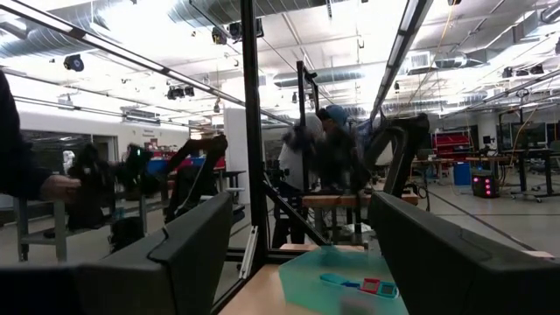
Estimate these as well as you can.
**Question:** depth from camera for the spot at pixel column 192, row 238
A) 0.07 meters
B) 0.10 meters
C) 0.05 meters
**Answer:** A

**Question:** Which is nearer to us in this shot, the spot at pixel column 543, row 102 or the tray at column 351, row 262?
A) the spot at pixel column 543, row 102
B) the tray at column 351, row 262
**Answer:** B

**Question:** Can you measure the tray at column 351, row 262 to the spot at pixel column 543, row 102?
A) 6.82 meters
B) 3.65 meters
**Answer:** A

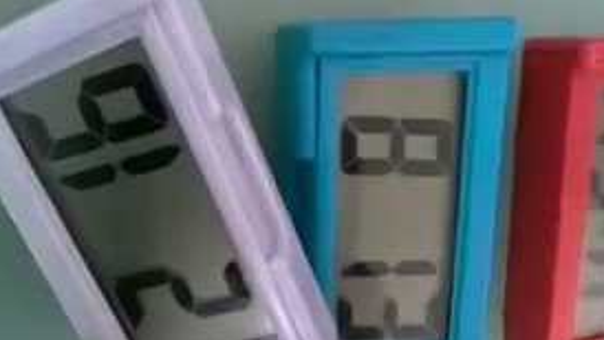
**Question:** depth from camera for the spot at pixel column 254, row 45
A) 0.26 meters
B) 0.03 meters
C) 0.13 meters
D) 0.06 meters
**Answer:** C

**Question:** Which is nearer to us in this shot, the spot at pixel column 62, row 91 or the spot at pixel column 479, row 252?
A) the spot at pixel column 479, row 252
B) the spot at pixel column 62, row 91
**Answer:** B

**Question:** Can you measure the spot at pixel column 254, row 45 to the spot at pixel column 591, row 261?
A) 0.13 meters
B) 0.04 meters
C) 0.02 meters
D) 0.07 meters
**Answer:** D

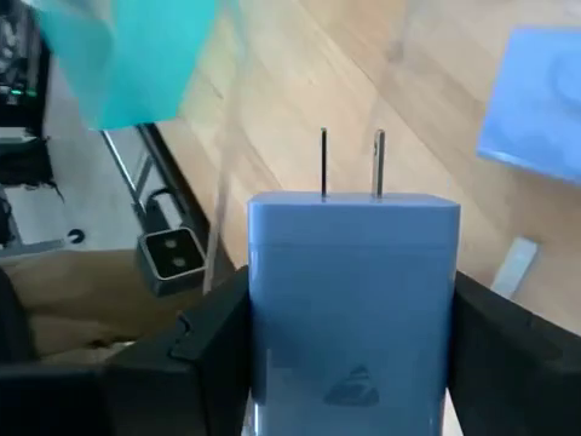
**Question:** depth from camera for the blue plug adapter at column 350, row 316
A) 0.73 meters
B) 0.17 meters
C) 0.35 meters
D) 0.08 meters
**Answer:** D

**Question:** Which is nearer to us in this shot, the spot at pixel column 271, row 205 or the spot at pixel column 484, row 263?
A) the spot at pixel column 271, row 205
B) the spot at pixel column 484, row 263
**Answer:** A

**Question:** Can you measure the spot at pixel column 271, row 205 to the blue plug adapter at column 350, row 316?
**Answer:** 0.03 meters

